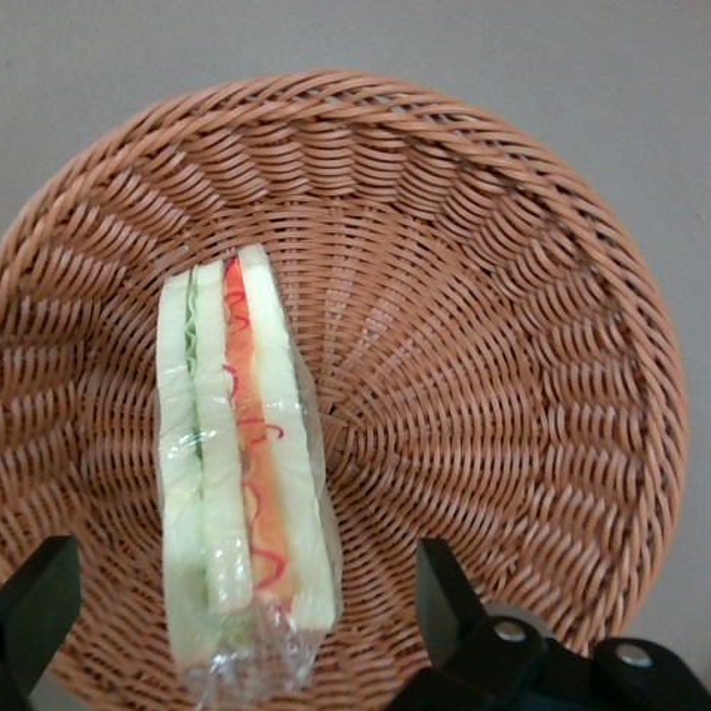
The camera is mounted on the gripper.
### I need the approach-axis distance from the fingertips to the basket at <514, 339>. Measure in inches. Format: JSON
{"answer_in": 4.1}

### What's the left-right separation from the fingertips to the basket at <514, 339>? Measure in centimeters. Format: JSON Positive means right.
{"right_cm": 11.2}

